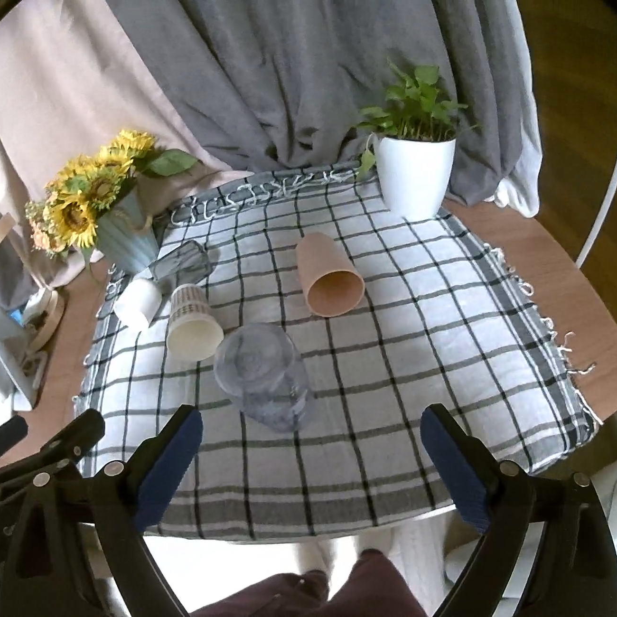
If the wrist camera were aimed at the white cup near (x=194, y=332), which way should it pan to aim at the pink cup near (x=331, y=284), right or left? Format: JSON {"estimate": "right"}
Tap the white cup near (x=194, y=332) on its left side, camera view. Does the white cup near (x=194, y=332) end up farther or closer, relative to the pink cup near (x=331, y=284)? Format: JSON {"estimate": "closer"}
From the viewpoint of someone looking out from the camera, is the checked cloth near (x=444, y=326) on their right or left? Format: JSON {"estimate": "right"}
